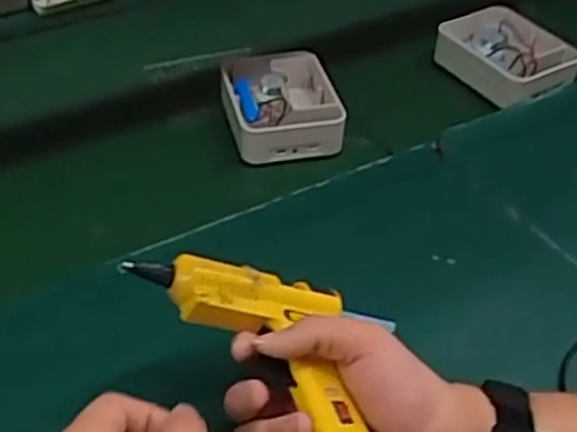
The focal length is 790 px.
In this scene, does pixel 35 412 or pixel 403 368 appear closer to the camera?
pixel 403 368

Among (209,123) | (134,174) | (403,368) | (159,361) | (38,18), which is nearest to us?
(403,368)

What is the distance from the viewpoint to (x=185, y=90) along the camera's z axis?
84.2 cm

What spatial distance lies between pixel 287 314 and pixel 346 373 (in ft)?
0.177

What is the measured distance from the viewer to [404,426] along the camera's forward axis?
44.3cm

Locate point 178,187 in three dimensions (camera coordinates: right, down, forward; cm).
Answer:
(-9.8, -2.5, 70.3)

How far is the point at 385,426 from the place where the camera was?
0.444m

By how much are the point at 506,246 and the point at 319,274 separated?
16.3cm

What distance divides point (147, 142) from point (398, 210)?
241 mm

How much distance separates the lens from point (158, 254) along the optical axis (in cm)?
62.1

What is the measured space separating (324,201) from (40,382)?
0.274m

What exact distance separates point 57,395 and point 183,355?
93mm

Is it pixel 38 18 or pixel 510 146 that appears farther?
pixel 38 18

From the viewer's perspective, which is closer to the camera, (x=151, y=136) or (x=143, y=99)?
(x=151, y=136)

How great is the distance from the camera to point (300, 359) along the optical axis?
458 mm

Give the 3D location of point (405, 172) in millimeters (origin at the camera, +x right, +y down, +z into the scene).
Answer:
(103, -39, 700)

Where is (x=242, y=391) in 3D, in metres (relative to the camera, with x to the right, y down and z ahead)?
(-0.027, 0.101, 0.451)

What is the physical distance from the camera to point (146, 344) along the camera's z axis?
538 millimetres

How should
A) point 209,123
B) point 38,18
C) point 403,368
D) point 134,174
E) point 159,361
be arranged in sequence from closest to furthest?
1. point 403,368
2. point 159,361
3. point 134,174
4. point 209,123
5. point 38,18

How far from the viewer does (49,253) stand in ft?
2.221

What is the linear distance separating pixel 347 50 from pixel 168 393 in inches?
20.61

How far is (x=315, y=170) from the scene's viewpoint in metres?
0.741

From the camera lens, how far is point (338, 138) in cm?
72.9
